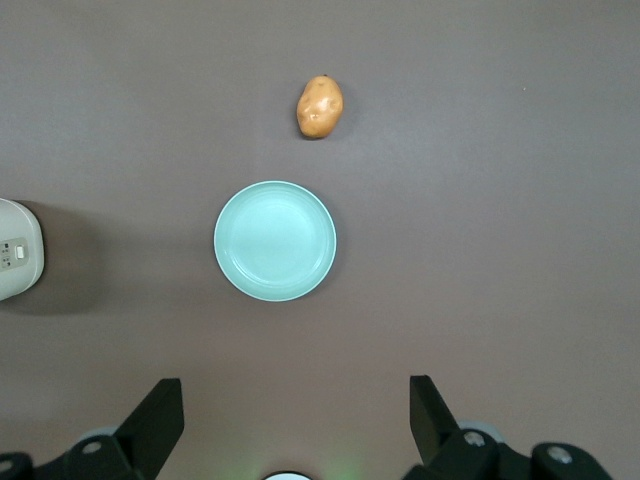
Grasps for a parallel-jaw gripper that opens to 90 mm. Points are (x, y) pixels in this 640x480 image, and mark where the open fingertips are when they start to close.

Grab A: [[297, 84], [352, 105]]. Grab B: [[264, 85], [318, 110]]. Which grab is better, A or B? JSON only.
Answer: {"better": "A", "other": "finger_hits_object"}

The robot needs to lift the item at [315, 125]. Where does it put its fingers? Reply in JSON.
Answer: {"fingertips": [[294, 96], [344, 122]]}

